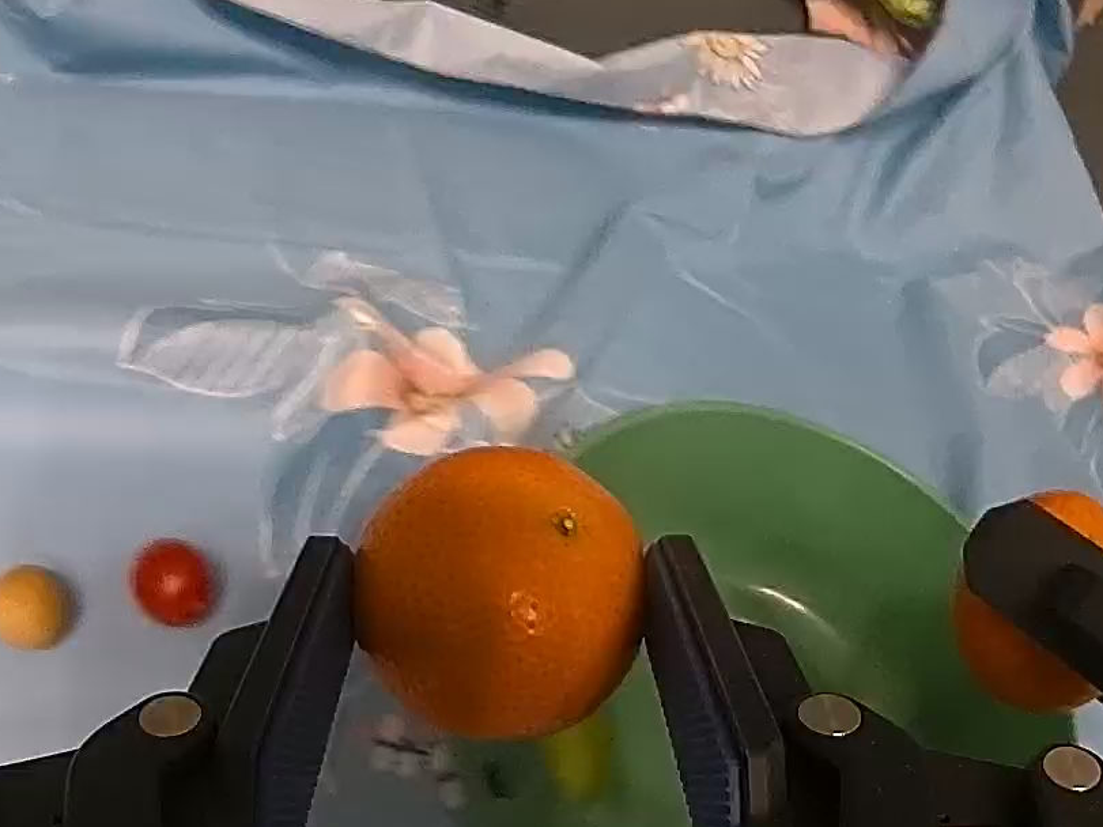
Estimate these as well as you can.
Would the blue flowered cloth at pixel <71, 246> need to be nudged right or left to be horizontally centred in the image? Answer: right
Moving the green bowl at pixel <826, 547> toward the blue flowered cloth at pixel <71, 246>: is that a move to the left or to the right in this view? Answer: left
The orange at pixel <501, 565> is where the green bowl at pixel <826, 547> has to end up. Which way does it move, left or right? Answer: left
